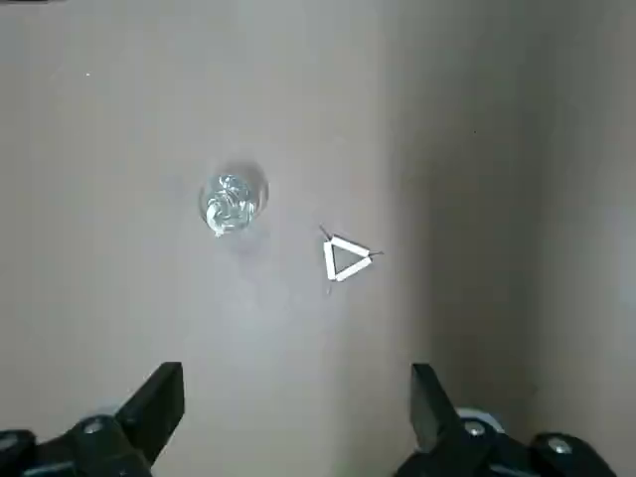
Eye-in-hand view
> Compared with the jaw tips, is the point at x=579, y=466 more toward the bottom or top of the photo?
The point at x=579, y=466 is nearer the bottom of the photo than the jaw tips.
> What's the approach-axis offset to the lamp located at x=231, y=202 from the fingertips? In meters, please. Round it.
Approximately 0.36 meters.
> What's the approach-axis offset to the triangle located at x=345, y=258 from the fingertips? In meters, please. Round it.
Approximately 0.41 meters.
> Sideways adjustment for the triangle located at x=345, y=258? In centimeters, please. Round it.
For the triangle located at x=345, y=258: 4 centimeters right.
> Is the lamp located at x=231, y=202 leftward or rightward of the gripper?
Pretty sure it's left.
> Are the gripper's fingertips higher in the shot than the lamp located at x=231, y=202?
No.
